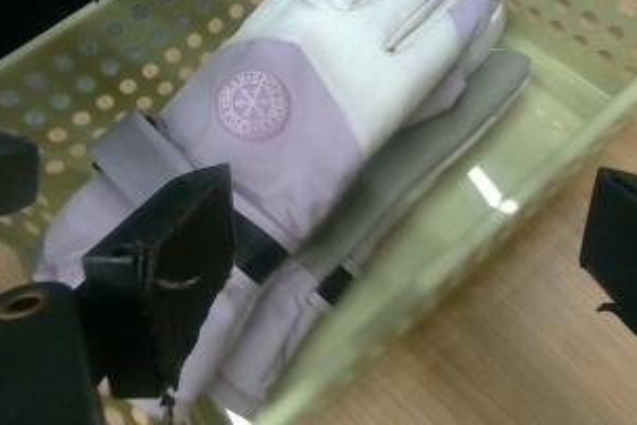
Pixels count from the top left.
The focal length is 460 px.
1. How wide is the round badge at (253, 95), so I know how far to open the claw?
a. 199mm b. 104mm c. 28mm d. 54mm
c
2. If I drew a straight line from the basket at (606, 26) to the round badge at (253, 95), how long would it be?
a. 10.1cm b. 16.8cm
b
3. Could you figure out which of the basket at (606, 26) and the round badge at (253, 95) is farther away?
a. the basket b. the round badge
a
